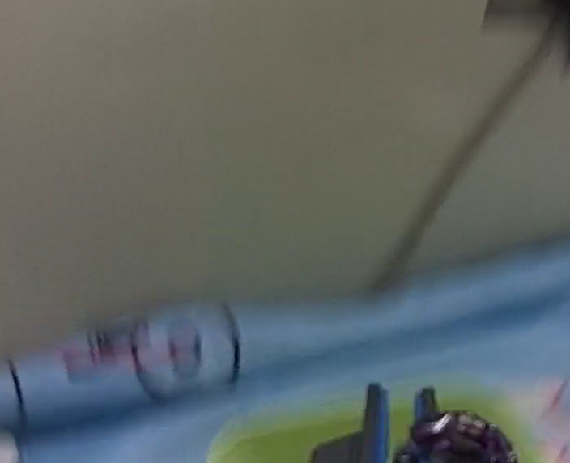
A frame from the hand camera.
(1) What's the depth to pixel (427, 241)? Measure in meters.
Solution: Roughly 0.360 m.
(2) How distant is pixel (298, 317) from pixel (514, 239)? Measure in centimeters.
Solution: Around 20.1 cm.
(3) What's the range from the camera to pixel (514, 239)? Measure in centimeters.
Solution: That's 38.9 cm.
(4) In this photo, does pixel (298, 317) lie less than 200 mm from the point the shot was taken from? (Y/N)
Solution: N.
